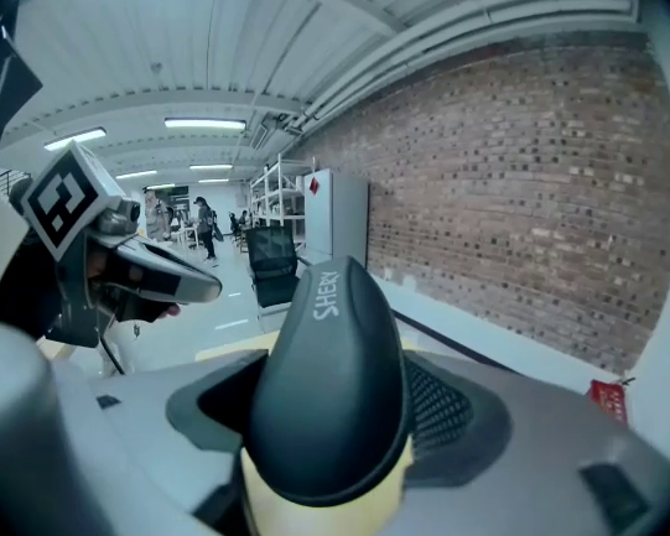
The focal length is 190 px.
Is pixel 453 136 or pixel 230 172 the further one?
pixel 230 172

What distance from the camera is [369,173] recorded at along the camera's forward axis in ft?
6.31

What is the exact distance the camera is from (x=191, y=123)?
176.9 centimetres

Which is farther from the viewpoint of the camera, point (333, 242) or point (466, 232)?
point (333, 242)

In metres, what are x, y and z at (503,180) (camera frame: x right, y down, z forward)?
(1.125, -0.573, 0.924)

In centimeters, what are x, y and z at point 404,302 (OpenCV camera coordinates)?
(71.8, 36.4, 187.3)

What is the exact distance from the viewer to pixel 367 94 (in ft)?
5.35

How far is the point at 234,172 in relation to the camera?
4.20m

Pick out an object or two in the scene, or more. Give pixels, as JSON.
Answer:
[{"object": "case", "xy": [331, 359]}]

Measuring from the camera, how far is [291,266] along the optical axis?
1.86 metres

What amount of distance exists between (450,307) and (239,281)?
118.80 inches

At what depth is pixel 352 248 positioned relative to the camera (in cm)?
198.9

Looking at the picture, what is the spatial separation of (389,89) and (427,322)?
2362 mm

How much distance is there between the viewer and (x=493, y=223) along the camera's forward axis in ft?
3.46

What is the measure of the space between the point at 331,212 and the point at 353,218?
0.30 metres

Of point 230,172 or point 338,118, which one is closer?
point 338,118

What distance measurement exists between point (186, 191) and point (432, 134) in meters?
5.80

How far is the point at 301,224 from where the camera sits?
3.51 m
